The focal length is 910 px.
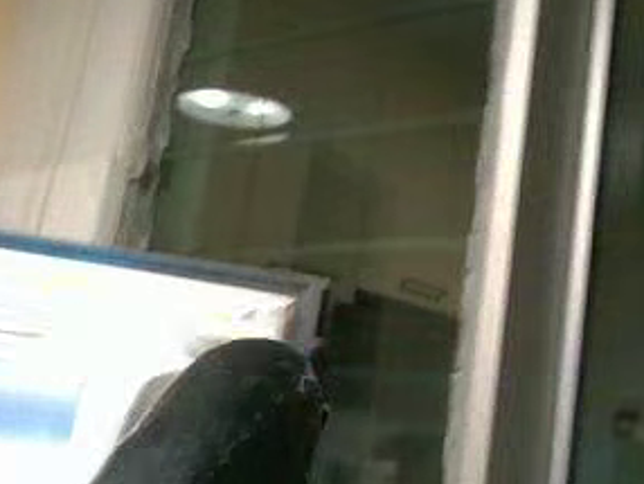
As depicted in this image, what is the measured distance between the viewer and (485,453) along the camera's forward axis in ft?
2.667

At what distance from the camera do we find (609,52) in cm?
92.0

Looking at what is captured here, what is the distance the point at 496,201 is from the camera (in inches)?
34.38

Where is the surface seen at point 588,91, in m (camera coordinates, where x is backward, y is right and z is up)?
(-0.918, 0.273, 0.154)

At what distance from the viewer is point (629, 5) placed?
931 mm

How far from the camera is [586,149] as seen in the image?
2.966ft

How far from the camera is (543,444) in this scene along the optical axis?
0.865m

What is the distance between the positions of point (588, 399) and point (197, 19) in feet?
2.288

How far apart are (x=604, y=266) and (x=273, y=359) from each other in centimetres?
83.9

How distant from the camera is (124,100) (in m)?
1.168

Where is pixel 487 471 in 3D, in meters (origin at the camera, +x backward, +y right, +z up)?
(-0.805, 0.151, -0.210)

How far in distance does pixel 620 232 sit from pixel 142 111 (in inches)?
23.58

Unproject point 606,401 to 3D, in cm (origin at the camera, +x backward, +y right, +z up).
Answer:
(-85.5, 27.9, -15.6)

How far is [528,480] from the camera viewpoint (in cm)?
84.8

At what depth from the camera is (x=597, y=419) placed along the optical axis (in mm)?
856
